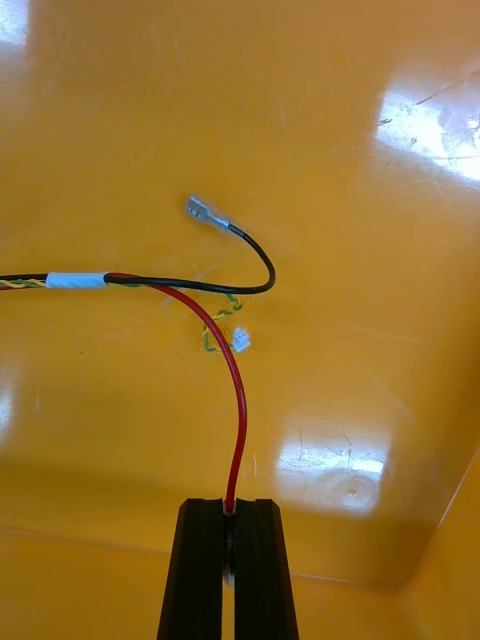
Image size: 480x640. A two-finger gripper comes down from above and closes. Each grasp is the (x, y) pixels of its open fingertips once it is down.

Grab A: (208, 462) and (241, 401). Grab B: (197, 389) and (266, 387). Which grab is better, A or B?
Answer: A

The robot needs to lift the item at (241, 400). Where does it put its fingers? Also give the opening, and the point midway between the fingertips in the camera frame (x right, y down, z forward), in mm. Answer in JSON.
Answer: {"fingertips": [[231, 477], [235, 397]], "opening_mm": 40, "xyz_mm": [1, 50, 166]}

